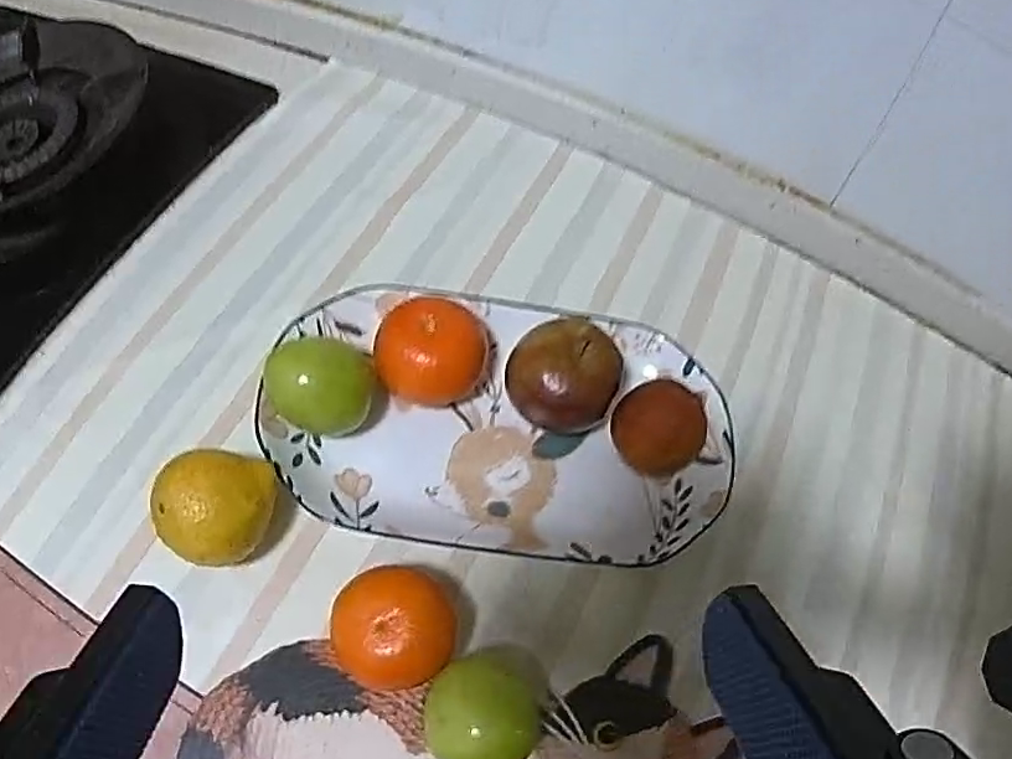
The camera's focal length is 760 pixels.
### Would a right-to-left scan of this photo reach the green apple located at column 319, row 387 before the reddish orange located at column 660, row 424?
no

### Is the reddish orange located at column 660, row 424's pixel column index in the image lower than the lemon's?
no

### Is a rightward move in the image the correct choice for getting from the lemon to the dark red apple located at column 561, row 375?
yes

